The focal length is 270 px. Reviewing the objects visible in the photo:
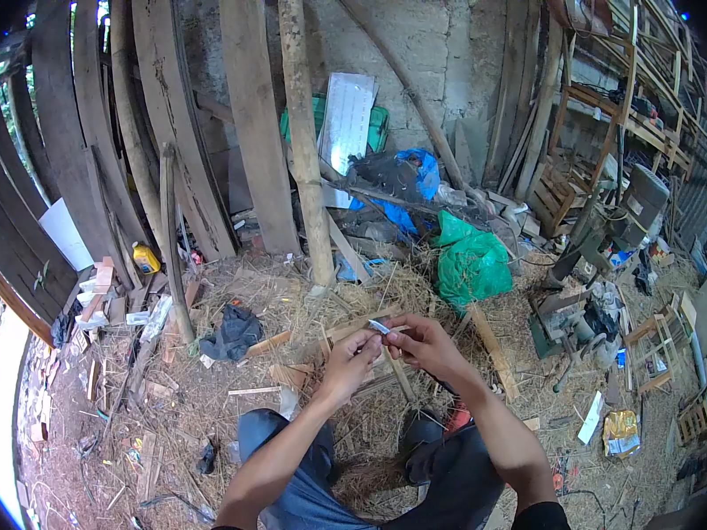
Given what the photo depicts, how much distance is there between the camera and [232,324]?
93.5 centimetres

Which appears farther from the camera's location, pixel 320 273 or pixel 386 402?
pixel 320 273

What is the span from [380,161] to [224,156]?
80.6 centimetres

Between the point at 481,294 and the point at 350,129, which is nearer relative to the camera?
the point at 481,294

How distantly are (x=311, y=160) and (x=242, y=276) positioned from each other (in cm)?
62.8

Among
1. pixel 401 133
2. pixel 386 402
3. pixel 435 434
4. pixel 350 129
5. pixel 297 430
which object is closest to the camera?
pixel 297 430

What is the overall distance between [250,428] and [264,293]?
0.77 metres

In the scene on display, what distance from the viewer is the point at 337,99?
1.12 m

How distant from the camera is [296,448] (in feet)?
1.00

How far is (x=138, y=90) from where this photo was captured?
841mm

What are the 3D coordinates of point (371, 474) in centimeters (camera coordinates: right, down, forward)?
(5.5, 62.4, 63.4)

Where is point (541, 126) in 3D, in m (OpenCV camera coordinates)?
(1.050, -0.788, 1.109)

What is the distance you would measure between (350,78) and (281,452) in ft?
4.56

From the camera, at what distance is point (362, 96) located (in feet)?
3.69

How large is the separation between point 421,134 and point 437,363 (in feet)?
4.60

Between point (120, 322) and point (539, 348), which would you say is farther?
point (120, 322)

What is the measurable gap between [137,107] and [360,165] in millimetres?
1215

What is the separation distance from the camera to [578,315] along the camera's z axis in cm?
70.2

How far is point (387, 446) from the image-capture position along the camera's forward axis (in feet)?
2.27

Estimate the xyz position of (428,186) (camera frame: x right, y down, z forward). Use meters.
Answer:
(0.351, -0.370, 1.216)

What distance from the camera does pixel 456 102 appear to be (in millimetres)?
1234

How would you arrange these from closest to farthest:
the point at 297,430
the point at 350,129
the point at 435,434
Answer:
the point at 297,430 → the point at 435,434 → the point at 350,129

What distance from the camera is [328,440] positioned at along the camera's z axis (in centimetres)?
70.6
